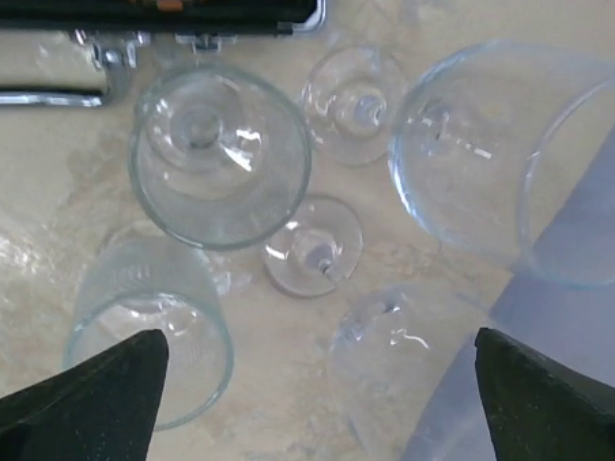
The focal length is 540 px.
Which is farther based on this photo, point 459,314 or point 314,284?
point 459,314

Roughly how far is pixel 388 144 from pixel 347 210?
4.8 centimetres

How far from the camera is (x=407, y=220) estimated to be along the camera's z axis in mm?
362

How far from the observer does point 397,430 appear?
423 mm

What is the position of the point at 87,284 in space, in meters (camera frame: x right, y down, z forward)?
(-0.125, 0.031, 0.306)

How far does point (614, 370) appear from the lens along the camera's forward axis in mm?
326

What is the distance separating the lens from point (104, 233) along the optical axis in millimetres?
308

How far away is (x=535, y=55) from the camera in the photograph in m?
0.351

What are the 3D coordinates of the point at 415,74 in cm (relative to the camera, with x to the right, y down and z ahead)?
(6.6, -9.4, 33.2)

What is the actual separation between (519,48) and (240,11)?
189 mm

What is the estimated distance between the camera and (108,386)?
0.108m

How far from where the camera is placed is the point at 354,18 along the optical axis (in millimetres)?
311

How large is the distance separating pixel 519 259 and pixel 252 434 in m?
0.238

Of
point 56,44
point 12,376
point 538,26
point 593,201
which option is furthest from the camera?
point 593,201

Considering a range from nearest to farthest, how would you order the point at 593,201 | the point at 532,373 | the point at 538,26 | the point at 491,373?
the point at 532,373 < the point at 491,373 < the point at 538,26 < the point at 593,201

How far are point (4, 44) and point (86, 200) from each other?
83 millimetres

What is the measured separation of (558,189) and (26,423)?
39.0cm

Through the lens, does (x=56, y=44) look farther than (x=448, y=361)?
No

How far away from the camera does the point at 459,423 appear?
0.405 metres

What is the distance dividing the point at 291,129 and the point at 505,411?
0.479 ft

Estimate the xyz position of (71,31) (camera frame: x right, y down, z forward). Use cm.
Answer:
(-10.2, -8.6, 24.2)

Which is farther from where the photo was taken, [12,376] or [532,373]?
[12,376]

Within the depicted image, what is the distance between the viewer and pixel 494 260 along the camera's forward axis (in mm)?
394
